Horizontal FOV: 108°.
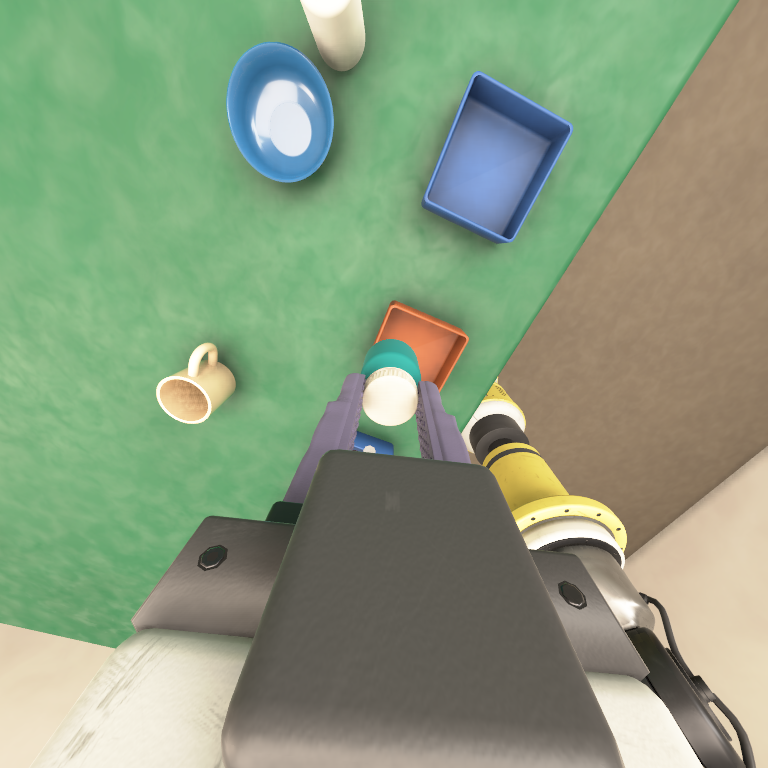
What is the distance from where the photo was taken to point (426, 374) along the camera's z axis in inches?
15.04

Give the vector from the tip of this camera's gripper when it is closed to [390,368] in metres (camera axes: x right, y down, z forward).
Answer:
(0.000, -0.012, -0.009)

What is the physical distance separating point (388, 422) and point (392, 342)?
60mm

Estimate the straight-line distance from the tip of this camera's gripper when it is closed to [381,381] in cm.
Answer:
2.0

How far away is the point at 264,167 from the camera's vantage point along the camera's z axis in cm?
27.4

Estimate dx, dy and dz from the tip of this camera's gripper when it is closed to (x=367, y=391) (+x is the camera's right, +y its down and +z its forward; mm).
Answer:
(-13, 1, -16)

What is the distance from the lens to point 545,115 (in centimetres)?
24.3

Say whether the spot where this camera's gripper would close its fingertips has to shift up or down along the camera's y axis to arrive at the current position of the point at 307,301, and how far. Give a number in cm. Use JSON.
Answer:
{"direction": "up", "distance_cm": 10.7}

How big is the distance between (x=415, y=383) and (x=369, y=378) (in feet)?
0.09

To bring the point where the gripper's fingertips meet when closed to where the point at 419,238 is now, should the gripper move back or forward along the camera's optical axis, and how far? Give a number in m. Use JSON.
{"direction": "forward", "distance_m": 0.148}

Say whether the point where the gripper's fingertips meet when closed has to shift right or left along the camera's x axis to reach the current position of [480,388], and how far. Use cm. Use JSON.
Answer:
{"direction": "right", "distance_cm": 13.2}

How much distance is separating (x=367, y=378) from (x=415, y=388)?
29mm

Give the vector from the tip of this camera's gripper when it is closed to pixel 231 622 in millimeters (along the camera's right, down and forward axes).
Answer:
(-27, 33, -126)

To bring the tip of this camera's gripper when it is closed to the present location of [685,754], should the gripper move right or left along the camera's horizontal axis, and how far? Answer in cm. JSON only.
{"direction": "right", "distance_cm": 3.4}

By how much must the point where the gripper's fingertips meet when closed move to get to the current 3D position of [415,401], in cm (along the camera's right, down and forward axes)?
(1.3, 0.6, -1.5)

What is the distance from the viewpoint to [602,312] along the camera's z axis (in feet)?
3.58

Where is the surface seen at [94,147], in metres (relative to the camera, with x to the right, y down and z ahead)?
(-0.303, -0.247, 0.292)

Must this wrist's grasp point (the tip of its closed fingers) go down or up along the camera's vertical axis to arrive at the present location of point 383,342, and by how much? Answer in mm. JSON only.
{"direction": "up", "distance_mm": 32}

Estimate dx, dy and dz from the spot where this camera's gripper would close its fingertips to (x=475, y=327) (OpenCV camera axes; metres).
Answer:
(0.113, -0.076, 0.188)

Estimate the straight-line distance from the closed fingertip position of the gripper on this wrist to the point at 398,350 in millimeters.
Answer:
27
